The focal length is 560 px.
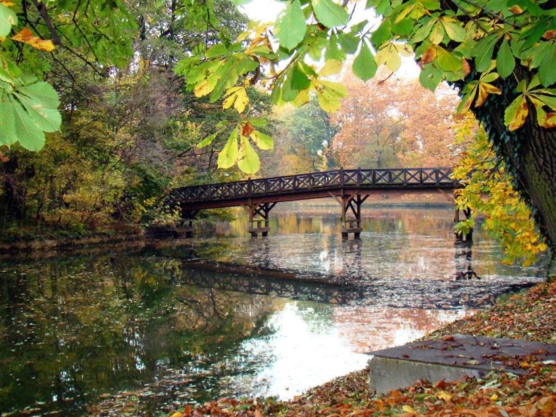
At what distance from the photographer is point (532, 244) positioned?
26.7 ft

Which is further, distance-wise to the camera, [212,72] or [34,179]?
[34,179]

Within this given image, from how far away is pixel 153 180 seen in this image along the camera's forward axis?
987 inches

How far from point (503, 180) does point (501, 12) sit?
613cm

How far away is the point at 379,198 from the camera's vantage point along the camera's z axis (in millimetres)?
54736

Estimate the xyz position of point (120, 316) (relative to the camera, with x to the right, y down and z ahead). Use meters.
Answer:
(-3.17, 2.17, 11.22)

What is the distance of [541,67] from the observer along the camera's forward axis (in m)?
2.51

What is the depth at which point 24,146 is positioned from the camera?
1.75m

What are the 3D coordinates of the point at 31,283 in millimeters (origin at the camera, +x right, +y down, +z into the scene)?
(-6555, 1990, 14692)

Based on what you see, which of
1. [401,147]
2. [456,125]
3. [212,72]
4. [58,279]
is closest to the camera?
[212,72]

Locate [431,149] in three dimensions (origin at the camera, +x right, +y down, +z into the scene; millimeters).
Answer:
(12219, -4694, 44959)

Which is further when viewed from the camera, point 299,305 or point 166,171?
point 166,171

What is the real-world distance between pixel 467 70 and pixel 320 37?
830mm

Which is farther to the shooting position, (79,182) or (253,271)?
(79,182)

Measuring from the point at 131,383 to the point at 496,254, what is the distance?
1521cm

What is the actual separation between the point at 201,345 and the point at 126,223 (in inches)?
683

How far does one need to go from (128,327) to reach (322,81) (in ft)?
29.0

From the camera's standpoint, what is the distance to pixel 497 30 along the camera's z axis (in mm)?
2767

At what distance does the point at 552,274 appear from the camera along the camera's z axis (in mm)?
13197

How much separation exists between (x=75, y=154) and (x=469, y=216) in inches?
645

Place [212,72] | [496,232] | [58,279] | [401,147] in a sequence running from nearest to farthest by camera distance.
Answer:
[212,72], [496,232], [58,279], [401,147]

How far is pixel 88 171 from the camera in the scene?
21.8m

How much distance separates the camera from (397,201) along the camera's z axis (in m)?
51.7
